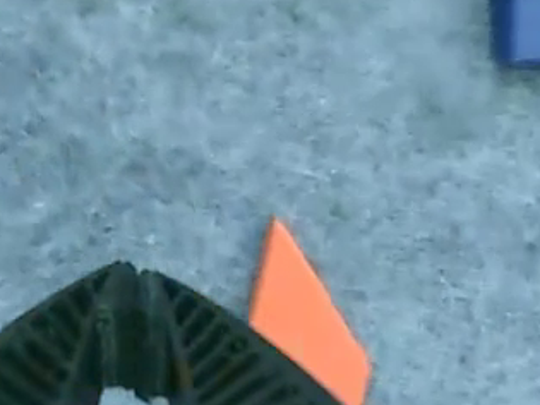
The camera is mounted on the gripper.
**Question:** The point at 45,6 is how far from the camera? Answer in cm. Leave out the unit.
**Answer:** 15.0

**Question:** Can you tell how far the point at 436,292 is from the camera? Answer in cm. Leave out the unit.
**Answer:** 16.8

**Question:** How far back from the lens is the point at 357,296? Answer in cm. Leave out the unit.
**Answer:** 16.6

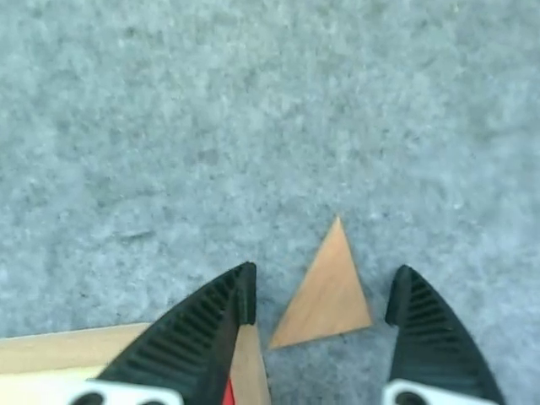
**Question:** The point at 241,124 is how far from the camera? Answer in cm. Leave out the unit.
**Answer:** 12.1

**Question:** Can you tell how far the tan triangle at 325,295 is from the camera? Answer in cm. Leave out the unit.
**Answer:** 12.3

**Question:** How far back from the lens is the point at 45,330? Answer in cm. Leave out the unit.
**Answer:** 13.9

